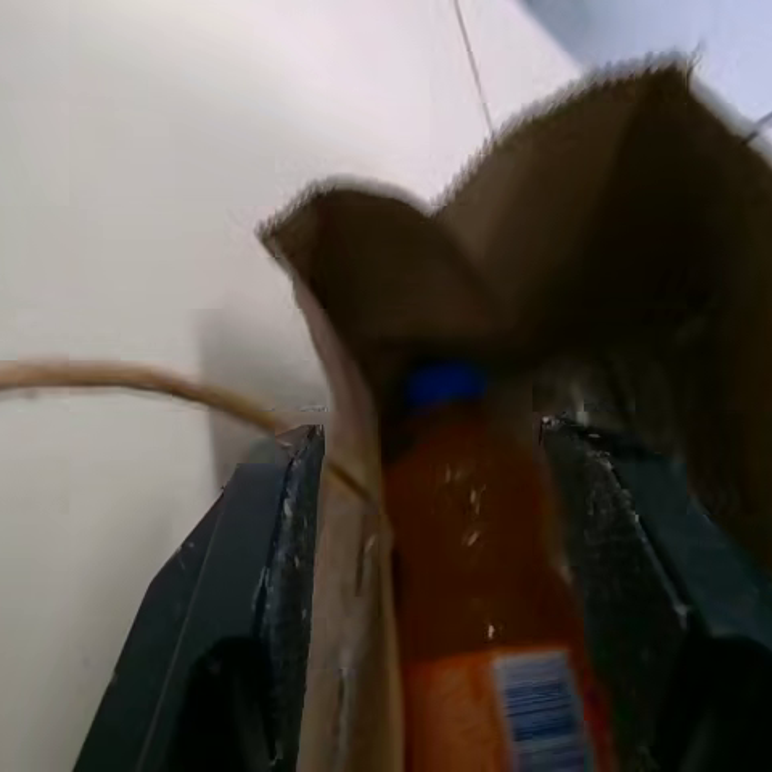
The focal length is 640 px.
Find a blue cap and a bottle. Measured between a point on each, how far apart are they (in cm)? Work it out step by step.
Blue cap: at (451, 381), depth ≈ 17.5 cm
Bottle: at (497, 674), depth ≈ 13.2 cm
Gap in the image plane ≈ 6.2 cm
Depth gap = 17.5 − 13.2 = 4.3 cm
Distance = √(gap in the image plane² + depth gap²) = √(6.2² + 4.3²) = 7.5 cm
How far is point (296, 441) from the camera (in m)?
0.087
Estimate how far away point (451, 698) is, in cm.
13.1
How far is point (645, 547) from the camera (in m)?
0.065
